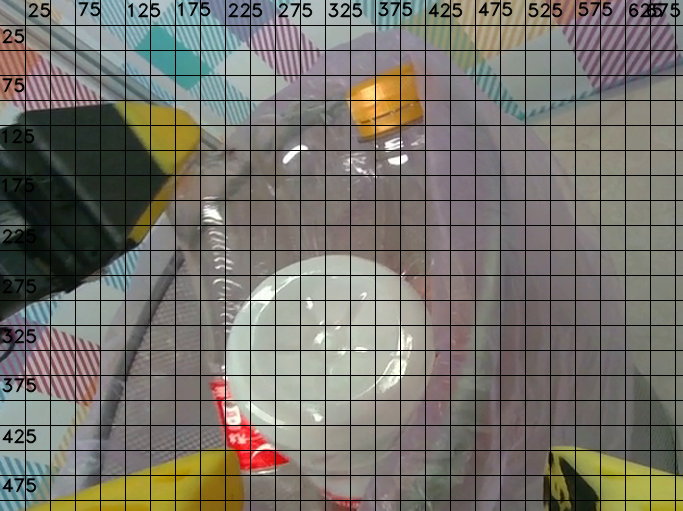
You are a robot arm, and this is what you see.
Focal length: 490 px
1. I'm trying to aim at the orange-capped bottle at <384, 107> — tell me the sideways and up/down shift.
For a straight-on approach to the orange-capped bottle at <384, 107>, shift the end effector 0.1 inches left and 2.1 inches up.
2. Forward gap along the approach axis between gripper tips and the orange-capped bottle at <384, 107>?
Along the tool axis, the orange-capped bottle at <384, 107> sits beyond the tool tip by 4.8 inches.
